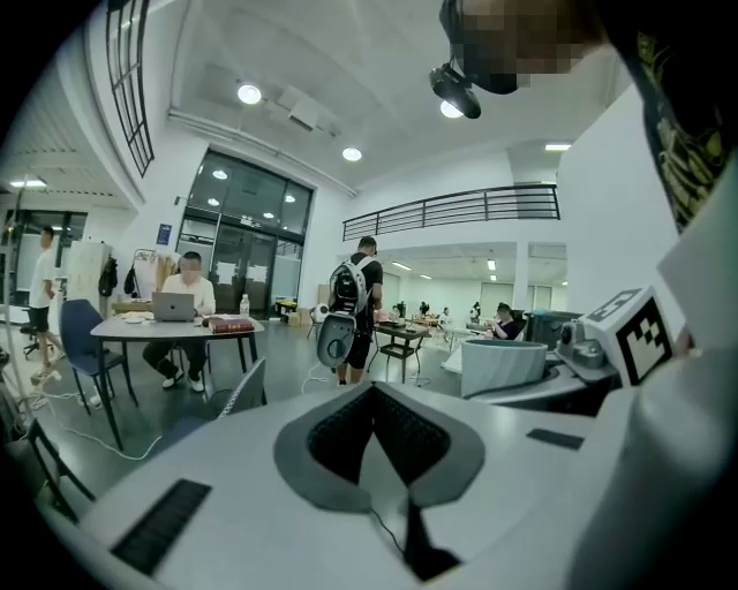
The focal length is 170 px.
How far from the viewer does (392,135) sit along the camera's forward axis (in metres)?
3.64

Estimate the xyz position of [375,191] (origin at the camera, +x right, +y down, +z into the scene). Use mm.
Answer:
(202, -3520, 5376)

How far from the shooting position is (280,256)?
486.6 centimetres

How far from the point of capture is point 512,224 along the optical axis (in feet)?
8.88

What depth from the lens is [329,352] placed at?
145.0 centimetres

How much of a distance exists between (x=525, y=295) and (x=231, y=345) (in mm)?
5248

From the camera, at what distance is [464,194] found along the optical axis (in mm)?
3458

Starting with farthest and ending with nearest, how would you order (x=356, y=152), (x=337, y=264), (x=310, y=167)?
(x=337, y=264) > (x=310, y=167) > (x=356, y=152)

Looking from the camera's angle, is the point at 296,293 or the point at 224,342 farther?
the point at 296,293

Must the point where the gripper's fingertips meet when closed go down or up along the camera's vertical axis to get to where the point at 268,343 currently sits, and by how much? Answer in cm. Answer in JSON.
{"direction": "down", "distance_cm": 85.5}

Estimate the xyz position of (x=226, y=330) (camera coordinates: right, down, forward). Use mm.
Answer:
(-872, 213, 877)

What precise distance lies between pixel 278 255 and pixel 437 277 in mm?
6142

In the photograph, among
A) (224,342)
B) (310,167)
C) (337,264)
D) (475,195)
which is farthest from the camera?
(337,264)

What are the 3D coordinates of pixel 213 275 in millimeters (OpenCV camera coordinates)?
(-3841, -482, 3441)

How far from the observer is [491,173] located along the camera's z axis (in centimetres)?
306.4

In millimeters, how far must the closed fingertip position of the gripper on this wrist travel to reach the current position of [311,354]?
2927

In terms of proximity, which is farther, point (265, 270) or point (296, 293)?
point (296, 293)

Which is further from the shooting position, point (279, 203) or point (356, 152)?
point (279, 203)

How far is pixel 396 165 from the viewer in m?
4.58

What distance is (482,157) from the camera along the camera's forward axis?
10.432 ft

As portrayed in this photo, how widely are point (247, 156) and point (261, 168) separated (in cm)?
58.4

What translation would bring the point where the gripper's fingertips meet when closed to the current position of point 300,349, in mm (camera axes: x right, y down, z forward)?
(-1223, 907, 2759)

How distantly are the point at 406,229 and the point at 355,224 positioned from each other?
2144 mm

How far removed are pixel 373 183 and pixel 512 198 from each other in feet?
14.28

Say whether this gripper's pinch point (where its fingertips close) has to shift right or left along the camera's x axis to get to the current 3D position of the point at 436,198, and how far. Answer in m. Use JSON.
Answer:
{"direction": "right", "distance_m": 1.686}

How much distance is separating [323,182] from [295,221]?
5.627 feet

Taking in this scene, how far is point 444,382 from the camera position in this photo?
7.120 ft
